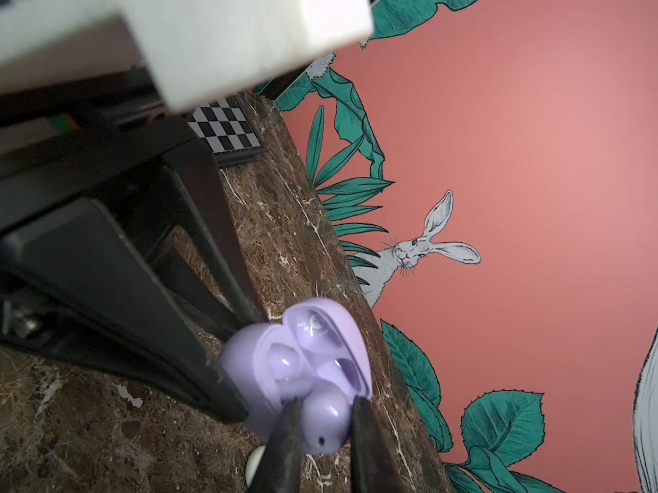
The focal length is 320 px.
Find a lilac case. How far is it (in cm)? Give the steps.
Position in the image: (302, 358)
Endpoints: (248, 406), (367, 356)
Apparent size = √((367 − 248)² + (406 − 356)²) = 129 px
Real size ≈ 4.3 cm
Distance = focal length × real size / apparent size = 320 × 4.3 / 129 = 10.7 cm
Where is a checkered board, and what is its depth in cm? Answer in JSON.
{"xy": [220, 124], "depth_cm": 57.3}
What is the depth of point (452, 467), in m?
0.805
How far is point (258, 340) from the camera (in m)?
0.100
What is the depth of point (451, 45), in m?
0.691
